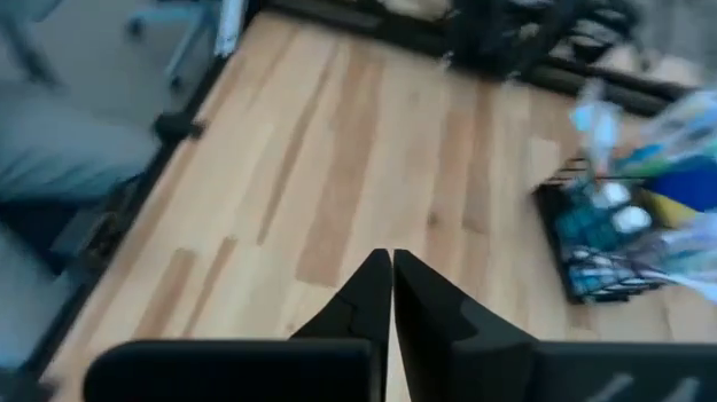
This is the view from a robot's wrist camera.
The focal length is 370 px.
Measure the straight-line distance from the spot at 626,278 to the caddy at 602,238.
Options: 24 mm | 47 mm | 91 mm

47 mm

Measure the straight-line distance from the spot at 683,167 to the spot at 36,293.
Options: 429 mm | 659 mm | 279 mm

659 mm

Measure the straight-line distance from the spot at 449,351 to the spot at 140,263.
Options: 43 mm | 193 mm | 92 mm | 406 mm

406 mm

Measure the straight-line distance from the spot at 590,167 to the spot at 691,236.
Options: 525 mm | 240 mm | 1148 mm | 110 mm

110 mm

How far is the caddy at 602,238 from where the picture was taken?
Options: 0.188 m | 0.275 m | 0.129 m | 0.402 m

0.402 m

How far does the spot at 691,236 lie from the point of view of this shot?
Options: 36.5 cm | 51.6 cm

36.5 cm

